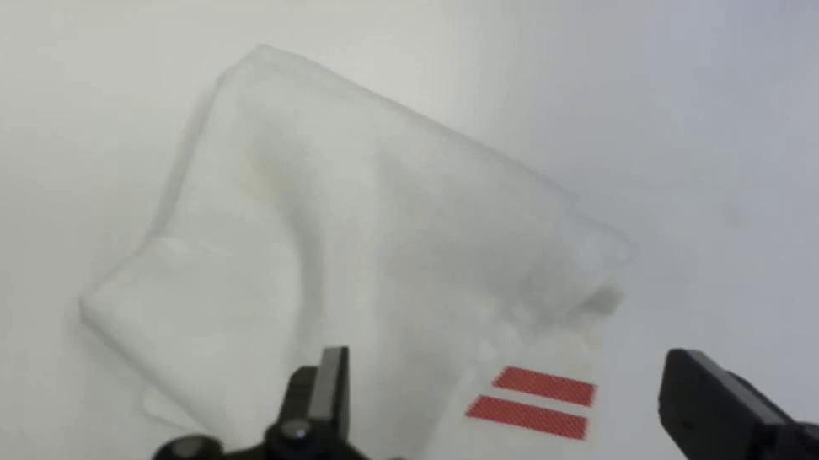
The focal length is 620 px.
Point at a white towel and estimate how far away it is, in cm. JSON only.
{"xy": [359, 234], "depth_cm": 26.9}
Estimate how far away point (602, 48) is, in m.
0.261
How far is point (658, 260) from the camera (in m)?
0.259
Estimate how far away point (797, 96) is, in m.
0.254
